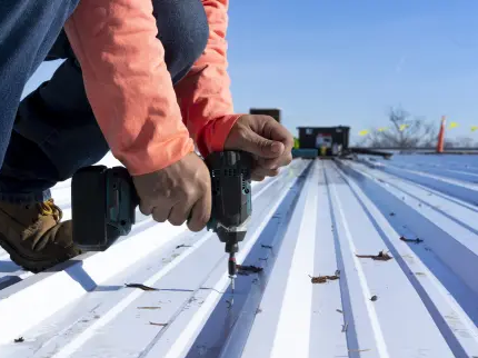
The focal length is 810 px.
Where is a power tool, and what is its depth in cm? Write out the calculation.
Pixel: (122, 201)
Opposite edges: (73, 208), (249, 199)
Span in the image = √((249 - 73)² + (208 - 199)²) = 176 px
Real span ≈ 24.8 cm
Depth = focal length · real span / span in the image = 810 · 24.8 / 176 = 114.1 cm
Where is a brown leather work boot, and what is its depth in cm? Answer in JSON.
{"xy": [18, 229], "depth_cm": 128.1}
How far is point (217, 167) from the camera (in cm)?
113.4
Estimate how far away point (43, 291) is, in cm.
112.2
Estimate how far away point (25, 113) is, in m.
1.34
